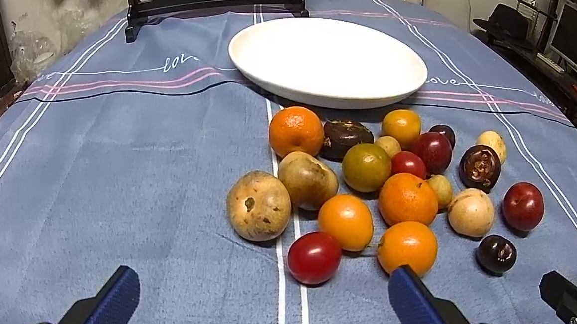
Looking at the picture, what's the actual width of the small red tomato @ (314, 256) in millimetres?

33 millimetres

